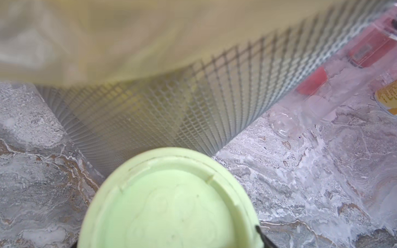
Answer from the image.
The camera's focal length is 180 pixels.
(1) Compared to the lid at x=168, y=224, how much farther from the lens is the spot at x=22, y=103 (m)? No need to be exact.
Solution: about 0.14 meters
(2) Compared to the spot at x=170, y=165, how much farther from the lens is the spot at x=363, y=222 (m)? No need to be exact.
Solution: about 0.22 meters
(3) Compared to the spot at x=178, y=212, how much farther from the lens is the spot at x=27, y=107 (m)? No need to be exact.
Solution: about 0.14 meters
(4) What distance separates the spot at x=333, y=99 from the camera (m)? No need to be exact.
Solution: about 0.43 meters
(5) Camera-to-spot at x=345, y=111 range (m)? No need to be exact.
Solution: about 0.42 meters
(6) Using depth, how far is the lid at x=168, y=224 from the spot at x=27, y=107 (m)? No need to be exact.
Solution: about 0.26 meters
